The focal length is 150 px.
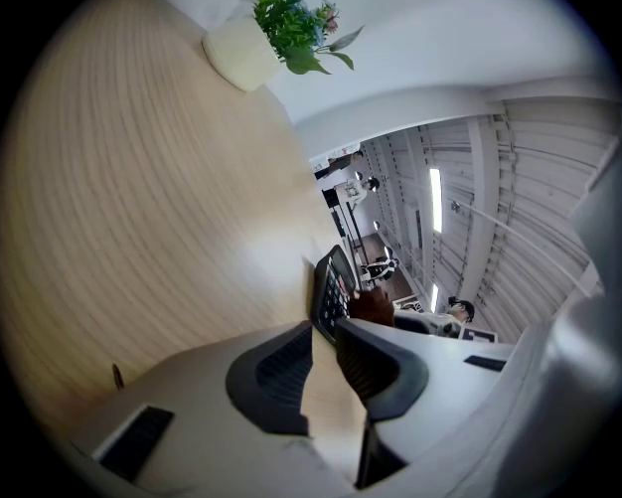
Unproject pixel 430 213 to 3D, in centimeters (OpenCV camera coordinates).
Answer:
(311.8, -93.1, 315.1)

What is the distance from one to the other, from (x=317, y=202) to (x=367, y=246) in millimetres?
4569

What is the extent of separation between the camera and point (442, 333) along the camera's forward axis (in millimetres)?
172

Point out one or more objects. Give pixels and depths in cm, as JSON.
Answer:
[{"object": "calculator", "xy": [329, 292], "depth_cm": 20.5}]

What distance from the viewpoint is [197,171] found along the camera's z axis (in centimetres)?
7.9

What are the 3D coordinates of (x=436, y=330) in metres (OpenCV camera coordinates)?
(0.212, 0.142, 0.186)

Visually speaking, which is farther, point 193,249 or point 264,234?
point 264,234

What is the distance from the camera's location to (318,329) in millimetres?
169

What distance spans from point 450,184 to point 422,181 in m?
0.873

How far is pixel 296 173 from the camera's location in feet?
1.106

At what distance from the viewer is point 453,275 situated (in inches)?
114.58

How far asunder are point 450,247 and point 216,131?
14.412ft

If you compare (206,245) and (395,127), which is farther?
(395,127)

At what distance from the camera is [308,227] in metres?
0.293

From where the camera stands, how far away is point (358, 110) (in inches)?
32.16

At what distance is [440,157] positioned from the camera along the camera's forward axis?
1998 mm

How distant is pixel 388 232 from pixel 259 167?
5365mm

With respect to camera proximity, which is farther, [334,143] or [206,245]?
[334,143]
